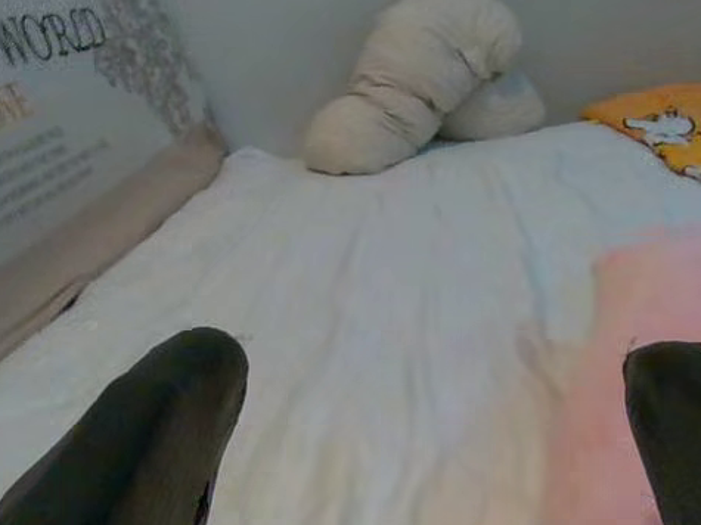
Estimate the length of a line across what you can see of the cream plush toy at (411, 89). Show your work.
Actual size ≈ 23.8 cm
Edges: (389, 6), (426, 143)
Apparent size = √((426 - 389)² + (143 - 6)²) = 142 px
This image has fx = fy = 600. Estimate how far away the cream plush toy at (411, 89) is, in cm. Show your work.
Distance = focal length × actual size / apparent size = 600 × 23.8 / 142 = 100.6 cm
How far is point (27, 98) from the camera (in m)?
0.729
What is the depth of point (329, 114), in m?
1.014
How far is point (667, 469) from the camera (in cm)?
8.9
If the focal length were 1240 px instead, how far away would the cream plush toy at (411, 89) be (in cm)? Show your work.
Distance = focal length × actual size / apparent size = 1240 × 23.8 / 142 = 207.8 cm
